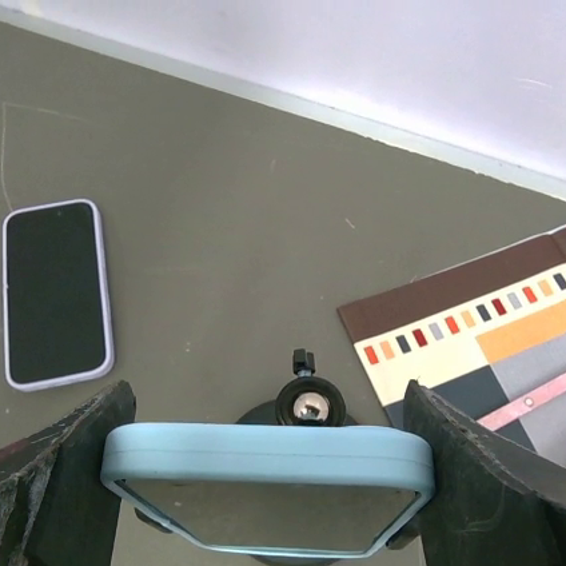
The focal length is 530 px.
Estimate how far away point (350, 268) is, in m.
0.420
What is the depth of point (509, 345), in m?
0.398
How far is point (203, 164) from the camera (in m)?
0.452
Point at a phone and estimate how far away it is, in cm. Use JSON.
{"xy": [56, 321], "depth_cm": 38.5}
